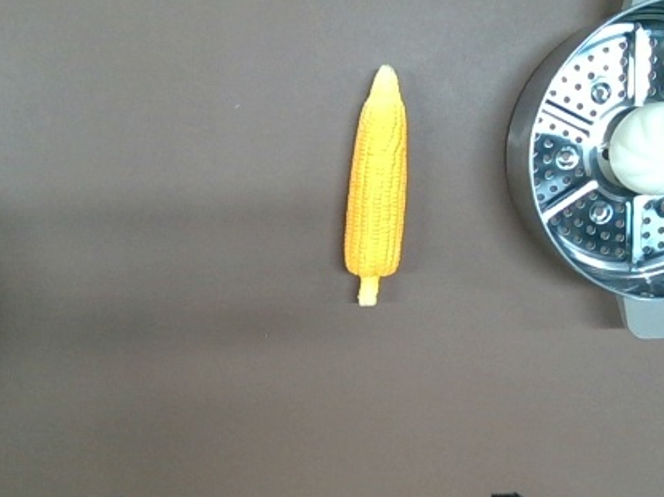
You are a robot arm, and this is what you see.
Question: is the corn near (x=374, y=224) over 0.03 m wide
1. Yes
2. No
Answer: 1.

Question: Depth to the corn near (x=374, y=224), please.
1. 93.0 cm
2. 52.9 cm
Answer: 2.

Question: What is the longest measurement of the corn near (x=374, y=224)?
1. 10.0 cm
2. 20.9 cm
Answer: 2.

